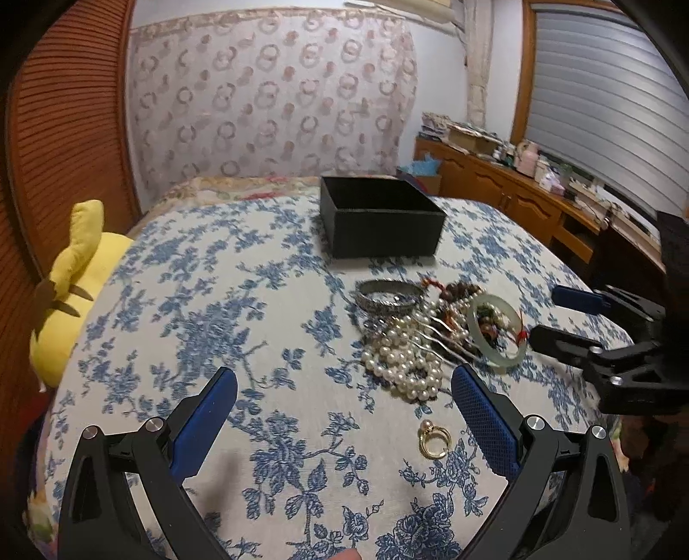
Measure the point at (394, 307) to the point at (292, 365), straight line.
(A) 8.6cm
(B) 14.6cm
A
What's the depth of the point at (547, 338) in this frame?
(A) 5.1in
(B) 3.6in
A
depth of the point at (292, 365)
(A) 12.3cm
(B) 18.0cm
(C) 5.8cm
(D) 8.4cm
B
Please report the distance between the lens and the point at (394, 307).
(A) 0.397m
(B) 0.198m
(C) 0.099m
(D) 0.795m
B
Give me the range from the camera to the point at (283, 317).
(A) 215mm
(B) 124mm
A
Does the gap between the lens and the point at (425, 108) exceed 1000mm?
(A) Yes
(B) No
A
